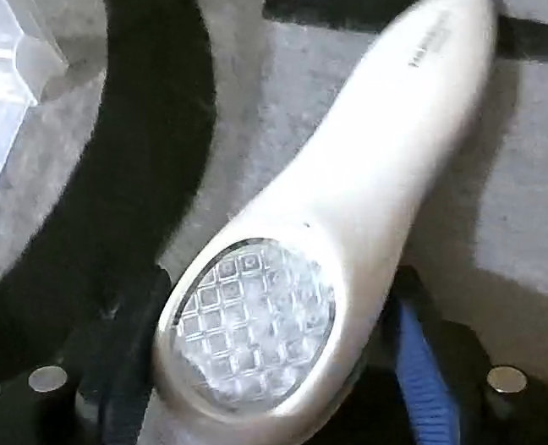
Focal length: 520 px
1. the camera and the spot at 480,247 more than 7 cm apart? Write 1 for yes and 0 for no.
1
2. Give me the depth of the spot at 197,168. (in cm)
~14.5 cm
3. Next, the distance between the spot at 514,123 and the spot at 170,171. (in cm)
~10.2 cm
